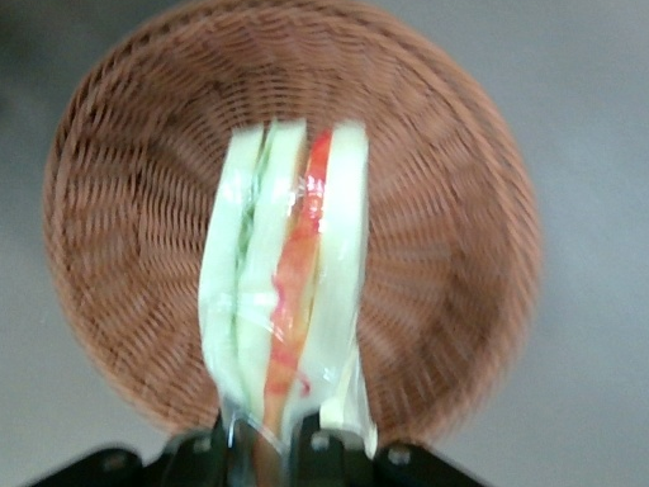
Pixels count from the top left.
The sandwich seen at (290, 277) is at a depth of 13.6 centimetres.
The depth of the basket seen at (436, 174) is 29.4 centimetres.
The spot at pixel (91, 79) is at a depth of 26.4 centimetres.
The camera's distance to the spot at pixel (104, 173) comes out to 30.2 centimetres.
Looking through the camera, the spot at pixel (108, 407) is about 40.4 centimetres away.
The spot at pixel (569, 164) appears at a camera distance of 29.1 centimetres.
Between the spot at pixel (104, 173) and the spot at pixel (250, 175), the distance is 19.4 centimetres.
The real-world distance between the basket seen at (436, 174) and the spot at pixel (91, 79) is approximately 20.0 centimetres.
